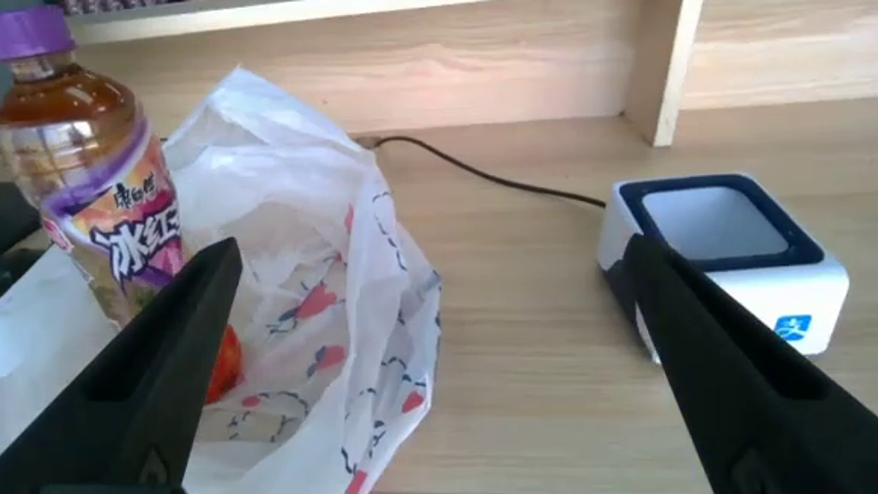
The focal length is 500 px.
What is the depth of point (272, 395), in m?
0.305
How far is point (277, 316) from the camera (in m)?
0.365
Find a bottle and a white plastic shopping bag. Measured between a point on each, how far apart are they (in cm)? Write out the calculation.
Bottle: pixel (77, 144), depth ≈ 20.4 cm
White plastic shopping bag: pixel (283, 188), depth ≈ 41.8 cm
Difference across the image ≈ 4.0 cm
Depth difference = 41.8 − 20.4 = 21.4 cm
Total distance = √(difference across the image² + depth difference²) = √(4.0² + 21.4²) = 21.8 cm
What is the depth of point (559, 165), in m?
0.519
